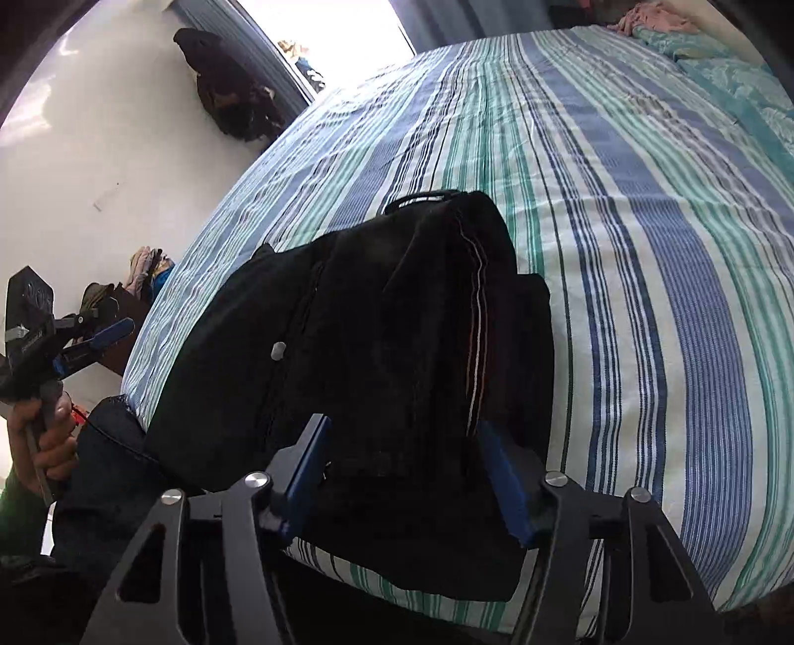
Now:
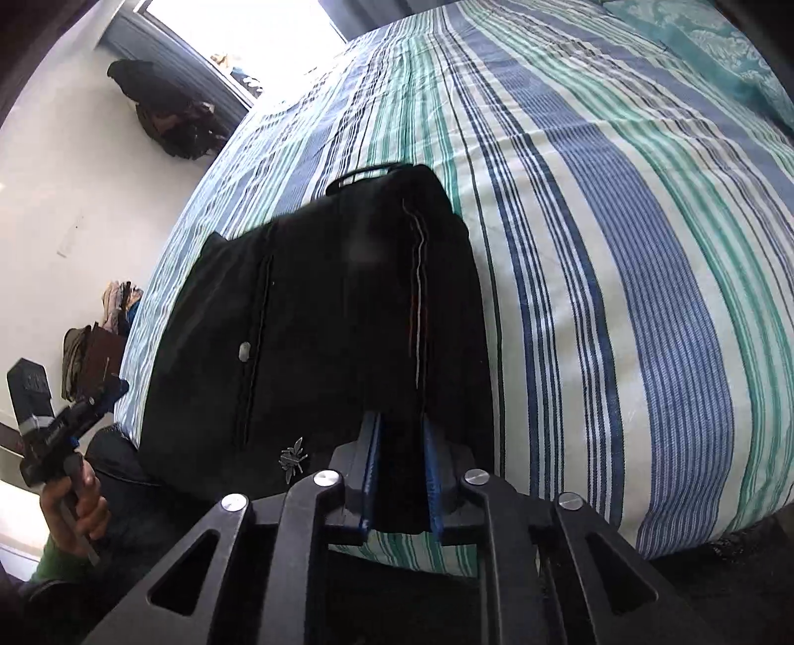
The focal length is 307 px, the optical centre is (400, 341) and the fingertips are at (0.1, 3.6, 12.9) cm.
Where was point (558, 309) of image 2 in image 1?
[628, 398]
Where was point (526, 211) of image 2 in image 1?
[608, 286]
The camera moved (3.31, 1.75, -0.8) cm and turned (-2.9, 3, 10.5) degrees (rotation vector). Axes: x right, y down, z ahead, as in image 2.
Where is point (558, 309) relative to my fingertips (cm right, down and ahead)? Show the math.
Match in image 1: (628, 398)
Lens distortion: too large to triangulate
Depth by eye ≈ 13.8 cm
Right of the camera ≈ 7.9 cm
Down from the camera ≈ -1.6 cm
From the fingertips = (right, down, depth) - fingertips = (7.9, -1.6, 13.8) - (0.1, 3.6, 12.9) = (7.8, -5.2, 0.9) cm
Is that point where the fingertips would close? no
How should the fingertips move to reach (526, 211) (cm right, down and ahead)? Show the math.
Match in image 1: (608, 286)
Lens distortion: too large to triangulate
Depth by eye ≈ 16.9 cm
Right of the camera ≈ 7.9 cm
Down from the camera ≈ -8.2 cm
From the fingertips = (right, down, depth) - fingertips = (7.9, -8.2, 16.9) - (0.1, 3.6, 12.9) = (7.8, -11.8, 4.0) cm
Is that point where the fingertips would close? no
